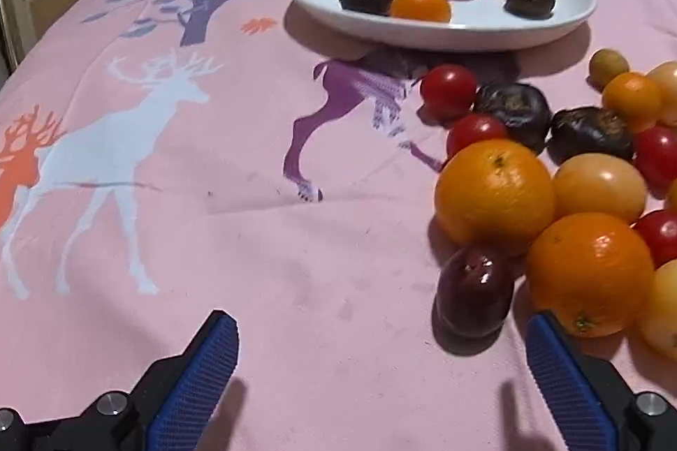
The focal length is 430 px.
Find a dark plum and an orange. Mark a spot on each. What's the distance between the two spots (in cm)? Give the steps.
Dark plum: at (475, 294), depth ≈ 13.5 cm
Orange: at (590, 273), depth ≈ 11.9 cm
Offset across the image ≈ 3.5 cm
Depth offset = 13.5 − 11.9 = 1.6 cm
Straight-line distance = √(offset across the image² + depth offset²) = √(3.5² + 1.6²) = 3.8 cm
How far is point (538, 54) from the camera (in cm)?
27.9
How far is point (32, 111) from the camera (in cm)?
25.8
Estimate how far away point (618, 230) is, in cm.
12.5
